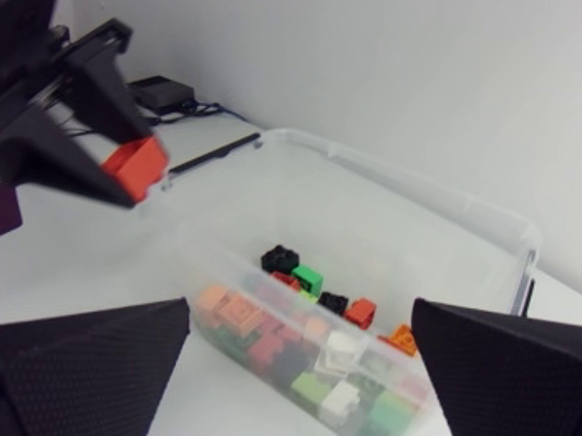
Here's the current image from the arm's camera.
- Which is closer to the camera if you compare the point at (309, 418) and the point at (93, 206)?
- the point at (309, 418)
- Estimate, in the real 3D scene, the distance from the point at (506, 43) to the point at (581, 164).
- 19.1 centimetres
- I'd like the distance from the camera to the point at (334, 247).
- 40.0 centimetres
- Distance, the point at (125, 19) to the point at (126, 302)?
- 137.9 centimetres
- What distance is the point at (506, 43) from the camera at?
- 40.6 centimetres
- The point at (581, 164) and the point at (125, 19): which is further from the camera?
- the point at (125, 19)
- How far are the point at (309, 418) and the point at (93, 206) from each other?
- 49.1 centimetres
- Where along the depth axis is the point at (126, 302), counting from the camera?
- 41.7 centimetres
